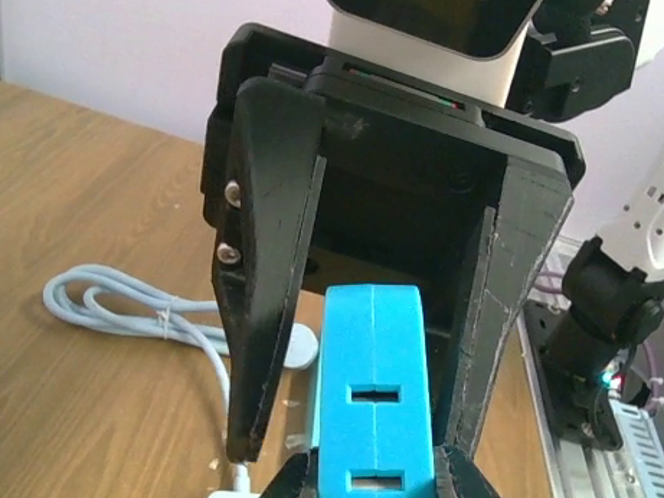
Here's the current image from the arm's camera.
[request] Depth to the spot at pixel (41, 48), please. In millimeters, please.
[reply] Measured from the camera, the spot at pixel (41, 48) is 776 mm away.
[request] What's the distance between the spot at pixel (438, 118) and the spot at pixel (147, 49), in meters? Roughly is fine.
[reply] The distance from the spot at pixel (438, 118) to the spot at pixel (147, 49) is 0.70 m.
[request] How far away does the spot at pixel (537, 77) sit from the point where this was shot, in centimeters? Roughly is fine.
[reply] Looking through the camera, the spot at pixel (537, 77) is about 22 cm away.
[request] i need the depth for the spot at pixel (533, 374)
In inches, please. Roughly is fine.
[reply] In camera coordinates, the spot at pixel (533, 374) has a depth of 22 in.
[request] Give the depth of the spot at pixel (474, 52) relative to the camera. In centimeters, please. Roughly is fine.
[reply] Seen from the camera, the spot at pixel (474, 52) lies at a depth of 14 cm.
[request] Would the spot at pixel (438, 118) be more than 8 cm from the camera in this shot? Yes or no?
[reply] yes
